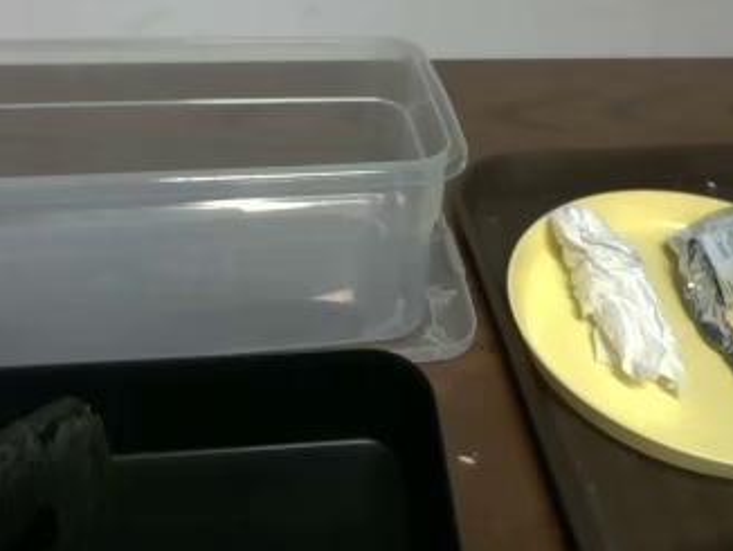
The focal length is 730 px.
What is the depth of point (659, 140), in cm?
51.9
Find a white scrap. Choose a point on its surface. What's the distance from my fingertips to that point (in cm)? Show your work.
Where the fingertips would meet: pixel (428, 442), depth ≈ 9.5 cm
White scrap: pixel (632, 336), depth ≈ 31.9 cm
Forward = object depth - fingertip depth = 31.9 - 9.5 = 22.4 cm
Right of the fingertips ≈ 8.7 cm
Down from the fingertips ≈ 3.3 cm
Distance = √(forward² + right² + down²) = √(22.4² + 8.7² + 3.3²) = 24.3 cm
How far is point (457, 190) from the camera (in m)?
0.428
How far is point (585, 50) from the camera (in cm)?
63.6
